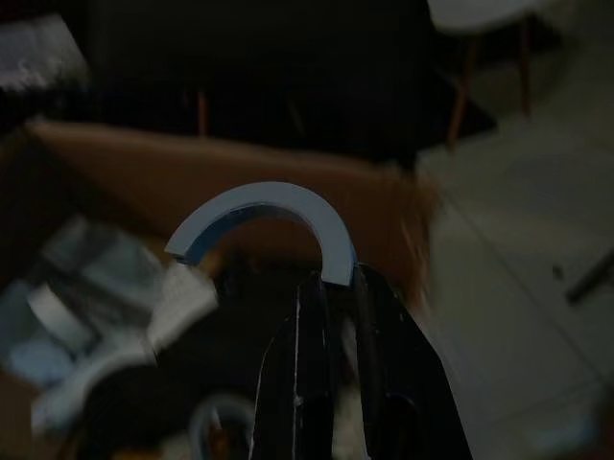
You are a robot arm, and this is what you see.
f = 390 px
The distance from the camera to the curved white-blue strip at [264, 206] comes out to 12 centimeters.
Along the camera's viewing axis, the point at [434, 417] is 6 centimeters out.
Checking the point at [247, 209] against the point at [391, 346], the farther from the camera turns out to be the point at [247, 209].
